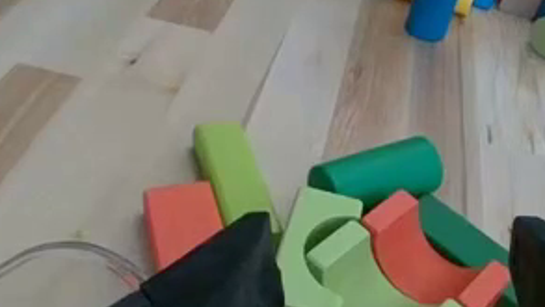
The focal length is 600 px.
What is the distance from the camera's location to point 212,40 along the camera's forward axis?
389 mm

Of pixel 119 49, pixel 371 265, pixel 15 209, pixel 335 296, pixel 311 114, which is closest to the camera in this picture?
pixel 335 296

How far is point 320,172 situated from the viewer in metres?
0.274

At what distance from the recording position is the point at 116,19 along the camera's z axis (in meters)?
0.394

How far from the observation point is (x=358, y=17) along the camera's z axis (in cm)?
43.1

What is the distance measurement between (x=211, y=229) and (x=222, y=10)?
20.6 centimetres

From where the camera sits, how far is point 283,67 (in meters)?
0.376

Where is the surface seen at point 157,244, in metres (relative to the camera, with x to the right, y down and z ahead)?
(-0.045, 0.036, 0.250)

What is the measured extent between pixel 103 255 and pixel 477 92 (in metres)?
0.251

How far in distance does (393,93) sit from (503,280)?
0.531ft

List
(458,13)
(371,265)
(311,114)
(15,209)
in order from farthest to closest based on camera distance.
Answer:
(458,13) > (311,114) > (15,209) > (371,265)

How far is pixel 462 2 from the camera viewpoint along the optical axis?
1.466 feet

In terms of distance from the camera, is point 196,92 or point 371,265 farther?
point 196,92

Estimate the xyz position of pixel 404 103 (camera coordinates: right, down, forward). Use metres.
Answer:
(0.082, -0.031, 0.363)

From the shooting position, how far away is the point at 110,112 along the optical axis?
329mm

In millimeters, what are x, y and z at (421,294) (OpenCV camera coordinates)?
(62, 59, 248)

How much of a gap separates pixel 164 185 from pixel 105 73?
0.306ft

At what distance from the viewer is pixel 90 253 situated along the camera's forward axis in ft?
0.864

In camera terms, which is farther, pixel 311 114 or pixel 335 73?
pixel 335 73

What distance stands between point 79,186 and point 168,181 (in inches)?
1.57

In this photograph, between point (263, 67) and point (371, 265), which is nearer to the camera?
point (371, 265)

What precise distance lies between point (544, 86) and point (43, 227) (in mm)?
319

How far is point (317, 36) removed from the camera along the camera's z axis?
0.408 metres
